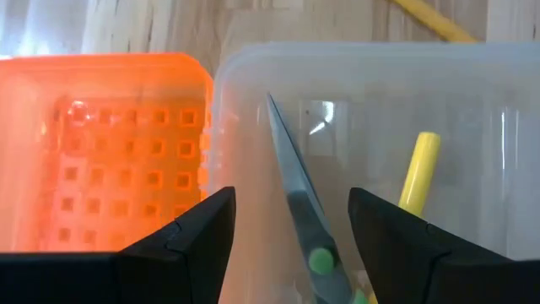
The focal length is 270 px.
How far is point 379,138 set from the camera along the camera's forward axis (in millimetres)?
131

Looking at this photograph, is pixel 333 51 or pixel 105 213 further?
pixel 105 213

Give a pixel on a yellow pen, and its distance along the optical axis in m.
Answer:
[418, 172], 0.123 m

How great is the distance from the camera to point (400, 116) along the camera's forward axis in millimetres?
130

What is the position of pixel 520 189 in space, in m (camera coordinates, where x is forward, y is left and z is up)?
(0.119, -0.109, -0.015)

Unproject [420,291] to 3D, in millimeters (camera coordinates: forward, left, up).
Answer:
(64, -35, -33)

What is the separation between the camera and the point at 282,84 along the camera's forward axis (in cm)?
13.8

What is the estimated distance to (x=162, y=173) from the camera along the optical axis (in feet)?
0.475

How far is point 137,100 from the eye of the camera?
0.148 meters

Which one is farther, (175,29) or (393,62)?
(175,29)

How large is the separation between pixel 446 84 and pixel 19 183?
0.753 feet

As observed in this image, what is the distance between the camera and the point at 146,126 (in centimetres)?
14.8

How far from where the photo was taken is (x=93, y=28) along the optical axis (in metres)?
0.166

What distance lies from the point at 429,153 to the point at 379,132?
0.078 ft

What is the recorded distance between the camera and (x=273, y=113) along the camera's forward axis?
0.442ft

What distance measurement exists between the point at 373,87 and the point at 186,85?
92 millimetres

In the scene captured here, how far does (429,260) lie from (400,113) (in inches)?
3.38

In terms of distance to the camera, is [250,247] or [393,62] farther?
[250,247]
